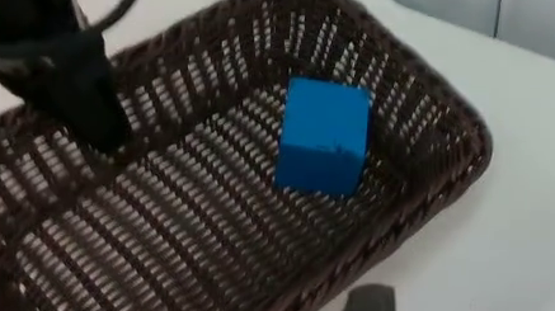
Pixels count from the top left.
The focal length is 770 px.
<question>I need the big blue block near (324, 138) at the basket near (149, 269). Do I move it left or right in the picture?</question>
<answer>left</answer>
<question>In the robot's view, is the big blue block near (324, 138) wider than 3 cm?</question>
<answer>yes</answer>
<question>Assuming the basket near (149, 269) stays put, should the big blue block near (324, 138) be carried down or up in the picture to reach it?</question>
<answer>down</answer>
